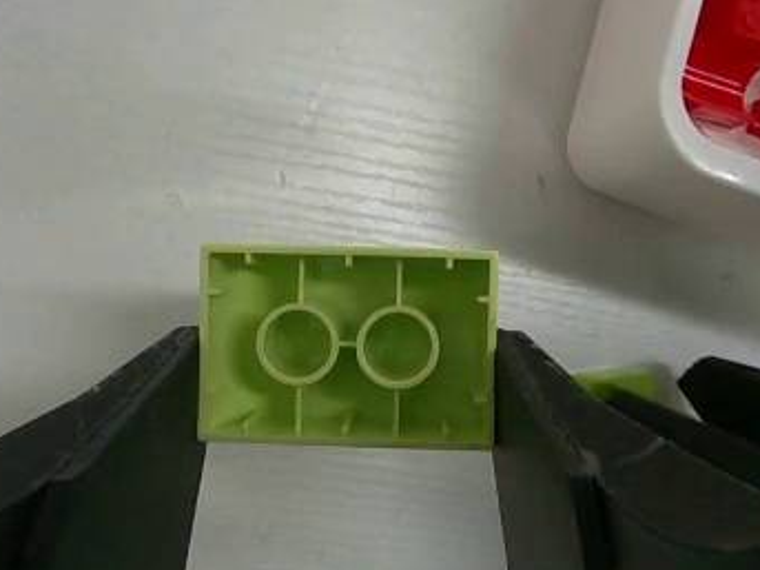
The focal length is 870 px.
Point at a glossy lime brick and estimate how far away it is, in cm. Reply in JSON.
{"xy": [331, 347], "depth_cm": 13.8}
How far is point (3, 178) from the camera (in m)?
0.185
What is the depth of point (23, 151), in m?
0.187
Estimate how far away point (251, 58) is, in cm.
20.1
